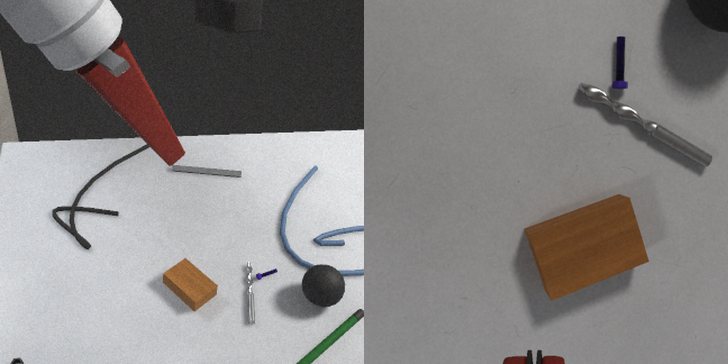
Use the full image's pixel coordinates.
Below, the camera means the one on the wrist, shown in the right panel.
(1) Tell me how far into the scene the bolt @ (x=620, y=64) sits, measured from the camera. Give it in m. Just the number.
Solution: 0.236
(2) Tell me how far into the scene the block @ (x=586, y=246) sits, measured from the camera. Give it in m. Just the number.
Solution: 0.229
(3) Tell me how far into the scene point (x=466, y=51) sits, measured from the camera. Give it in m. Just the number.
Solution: 0.228
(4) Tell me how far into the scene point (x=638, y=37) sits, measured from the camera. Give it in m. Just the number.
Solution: 0.241
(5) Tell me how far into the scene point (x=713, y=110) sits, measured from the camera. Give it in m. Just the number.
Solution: 0.250
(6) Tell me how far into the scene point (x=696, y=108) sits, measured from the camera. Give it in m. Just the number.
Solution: 0.249
